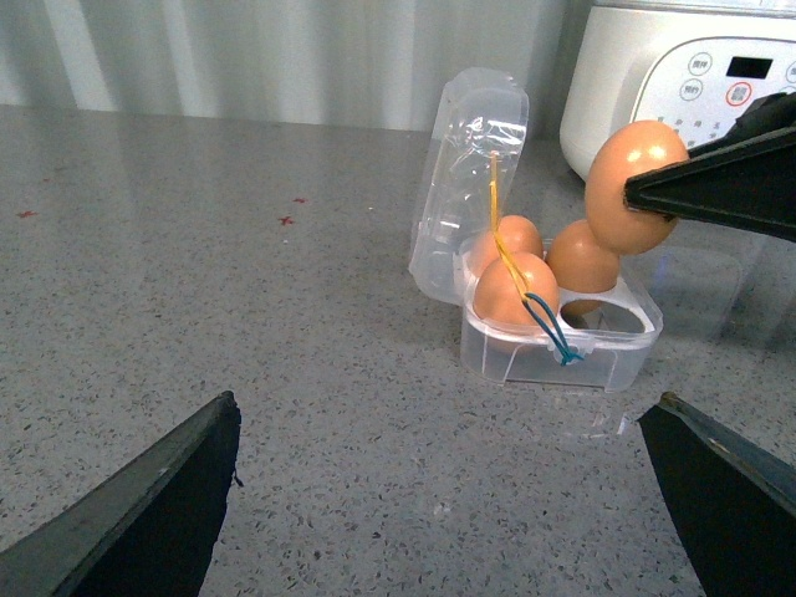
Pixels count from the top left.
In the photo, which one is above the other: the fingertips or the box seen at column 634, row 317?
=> In the photo, the box seen at column 634, row 317 is above the fingertips.
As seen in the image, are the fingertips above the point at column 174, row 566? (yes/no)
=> Yes.
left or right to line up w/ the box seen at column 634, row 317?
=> It's right for the box seen at column 634, row 317.
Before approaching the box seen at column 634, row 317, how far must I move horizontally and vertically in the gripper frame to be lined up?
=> The gripper should go 12.4 cm right and 7.5 cm down.
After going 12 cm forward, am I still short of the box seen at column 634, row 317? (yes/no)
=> Yes
